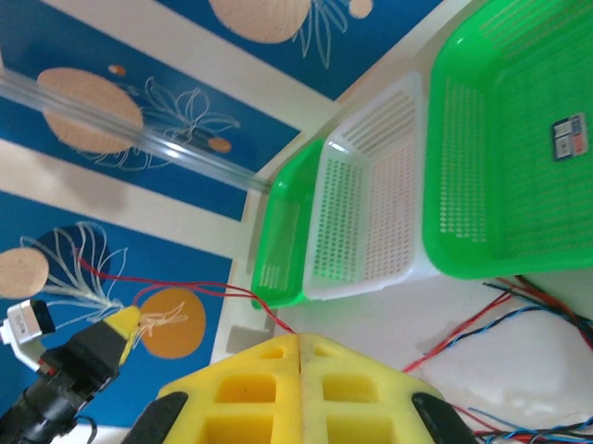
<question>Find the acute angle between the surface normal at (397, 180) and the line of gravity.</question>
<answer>0 deg.</answer>
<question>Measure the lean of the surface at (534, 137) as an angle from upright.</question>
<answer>89 deg.</answer>
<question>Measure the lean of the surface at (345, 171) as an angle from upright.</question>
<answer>11 deg.</answer>
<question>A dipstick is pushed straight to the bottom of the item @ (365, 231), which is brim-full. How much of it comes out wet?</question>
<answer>0.100 m.</answer>
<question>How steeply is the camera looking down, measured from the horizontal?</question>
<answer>25 deg.</answer>
